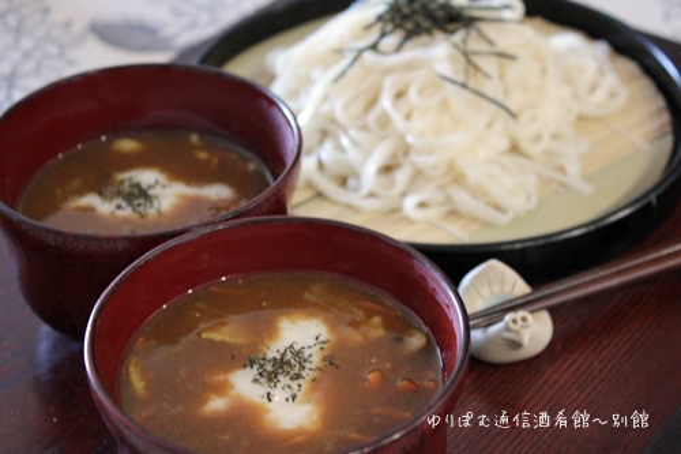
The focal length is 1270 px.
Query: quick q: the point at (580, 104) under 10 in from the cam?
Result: no
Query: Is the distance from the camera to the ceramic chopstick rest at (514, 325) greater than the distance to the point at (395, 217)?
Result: no
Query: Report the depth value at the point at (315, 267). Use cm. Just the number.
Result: 42.2
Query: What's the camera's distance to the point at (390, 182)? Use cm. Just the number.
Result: 56.7
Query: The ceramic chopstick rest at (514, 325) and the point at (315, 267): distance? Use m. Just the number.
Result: 0.074
